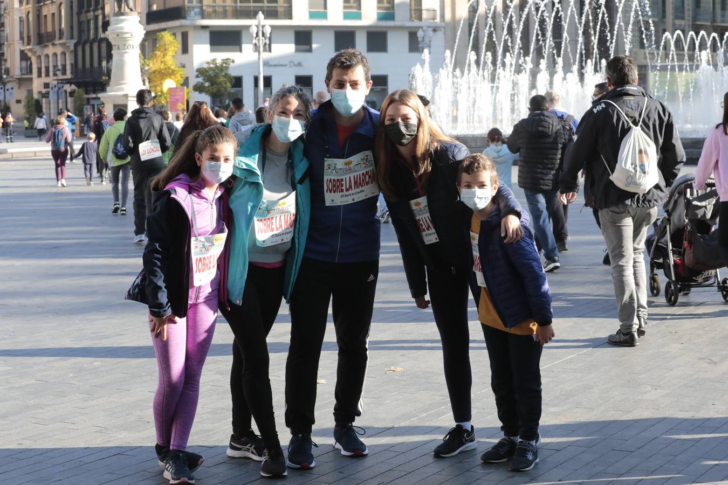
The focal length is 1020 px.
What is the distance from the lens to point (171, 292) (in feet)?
15.5

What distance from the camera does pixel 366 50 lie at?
73.9 m

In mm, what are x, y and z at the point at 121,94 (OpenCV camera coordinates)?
(-7842, -4778, 32844)

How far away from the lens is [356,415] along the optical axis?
532 centimetres

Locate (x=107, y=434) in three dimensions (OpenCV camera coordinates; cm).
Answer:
(-139, 104, 552)

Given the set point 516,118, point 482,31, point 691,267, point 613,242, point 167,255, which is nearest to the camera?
point 167,255

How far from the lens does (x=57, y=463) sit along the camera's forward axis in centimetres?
504

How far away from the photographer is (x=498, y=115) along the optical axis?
4356cm

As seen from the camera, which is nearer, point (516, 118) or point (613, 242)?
point (613, 242)

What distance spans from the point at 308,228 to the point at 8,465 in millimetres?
1890

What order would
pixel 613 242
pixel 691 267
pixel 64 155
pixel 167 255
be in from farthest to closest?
pixel 64 155
pixel 691 267
pixel 613 242
pixel 167 255

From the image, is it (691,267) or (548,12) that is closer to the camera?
(691,267)

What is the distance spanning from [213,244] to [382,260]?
299 inches

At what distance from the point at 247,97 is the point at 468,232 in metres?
67.0

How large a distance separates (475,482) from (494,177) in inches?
57.1

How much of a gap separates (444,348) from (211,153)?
1561mm

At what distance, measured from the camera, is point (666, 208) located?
30.3ft

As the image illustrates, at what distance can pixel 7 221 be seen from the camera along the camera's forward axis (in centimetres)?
1720

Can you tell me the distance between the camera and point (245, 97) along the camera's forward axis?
70.7 metres

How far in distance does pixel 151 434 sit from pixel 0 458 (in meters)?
0.79

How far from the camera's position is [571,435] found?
17.7 feet

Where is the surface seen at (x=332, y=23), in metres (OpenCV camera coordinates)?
(-2.25, -15.61, 72.62)

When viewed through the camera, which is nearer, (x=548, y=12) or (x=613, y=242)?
(x=613, y=242)
